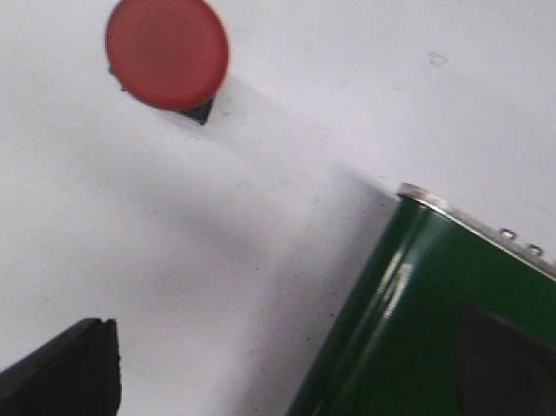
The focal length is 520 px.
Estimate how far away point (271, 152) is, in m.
0.250
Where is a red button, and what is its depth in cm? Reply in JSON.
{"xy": [166, 47], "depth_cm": 16.4}
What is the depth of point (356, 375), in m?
0.192
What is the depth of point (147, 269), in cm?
24.5
